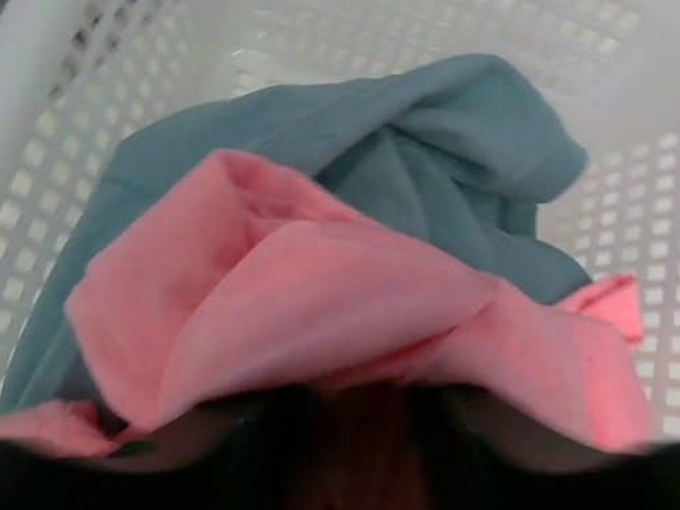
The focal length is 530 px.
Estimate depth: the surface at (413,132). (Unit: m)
0.197 m
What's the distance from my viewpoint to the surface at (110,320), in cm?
11.5 cm
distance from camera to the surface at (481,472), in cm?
6.9 cm
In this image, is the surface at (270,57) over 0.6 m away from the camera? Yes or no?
No
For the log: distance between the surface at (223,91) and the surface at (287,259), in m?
0.199 m
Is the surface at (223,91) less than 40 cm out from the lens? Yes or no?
Yes
